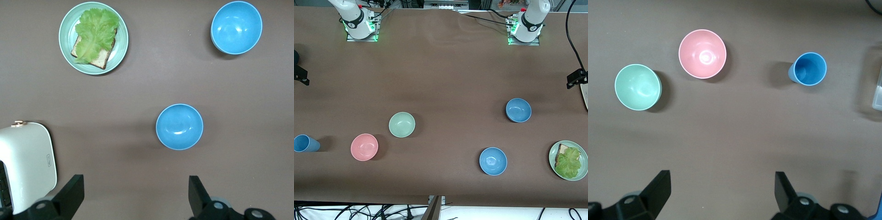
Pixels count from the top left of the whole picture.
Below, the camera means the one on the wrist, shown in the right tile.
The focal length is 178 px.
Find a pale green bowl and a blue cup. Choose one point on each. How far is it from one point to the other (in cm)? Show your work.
Pale green bowl: at (637, 87), depth: about 54.5 cm
Blue cup: at (808, 69), depth: about 51.6 cm
Difference across the image: about 51.7 cm
Depth difference = 54.5 - 51.6 = 2.9 cm
Straight-line distance = sqrt(difference across the image^2 + depth difference^2) = sqrt(51.7^2 + 2.9^2) = 51.8 cm
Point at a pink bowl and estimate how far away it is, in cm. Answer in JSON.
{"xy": [702, 53], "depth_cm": 53.2}
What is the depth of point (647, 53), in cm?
54.6
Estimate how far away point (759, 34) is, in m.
0.527
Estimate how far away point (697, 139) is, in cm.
57.0
